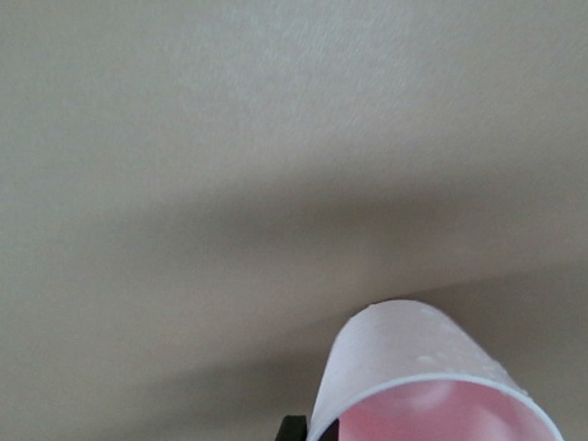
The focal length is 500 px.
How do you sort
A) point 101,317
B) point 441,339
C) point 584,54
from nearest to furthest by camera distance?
1. point 441,339
2. point 584,54
3. point 101,317

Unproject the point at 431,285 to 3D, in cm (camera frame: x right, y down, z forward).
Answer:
(5.6, 2.7, 19.8)

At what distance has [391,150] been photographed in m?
0.190

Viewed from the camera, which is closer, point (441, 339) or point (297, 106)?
point (441, 339)

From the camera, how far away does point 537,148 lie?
18.5 cm

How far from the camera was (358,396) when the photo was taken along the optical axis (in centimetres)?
12.3

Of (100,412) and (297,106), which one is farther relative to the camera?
(100,412)

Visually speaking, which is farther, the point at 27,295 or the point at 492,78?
the point at 27,295

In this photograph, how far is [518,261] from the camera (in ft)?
0.632

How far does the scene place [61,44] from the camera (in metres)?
0.194

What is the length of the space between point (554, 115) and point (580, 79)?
0.016 m

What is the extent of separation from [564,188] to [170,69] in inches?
6.18

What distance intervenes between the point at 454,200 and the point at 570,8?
0.080 metres

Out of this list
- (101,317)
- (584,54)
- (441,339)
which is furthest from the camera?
(101,317)

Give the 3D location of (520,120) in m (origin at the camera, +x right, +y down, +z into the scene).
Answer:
(0.086, -0.038, 0.184)

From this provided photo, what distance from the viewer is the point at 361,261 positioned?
198 millimetres

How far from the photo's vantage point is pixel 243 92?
0.191m

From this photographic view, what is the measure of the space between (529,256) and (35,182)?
198 mm

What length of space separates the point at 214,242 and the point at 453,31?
4.74 inches

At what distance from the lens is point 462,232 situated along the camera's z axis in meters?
0.193

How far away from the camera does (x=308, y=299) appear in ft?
0.664

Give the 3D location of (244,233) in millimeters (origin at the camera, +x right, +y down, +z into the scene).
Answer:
(-19, 5, 200)

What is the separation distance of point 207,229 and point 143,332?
0.174ft
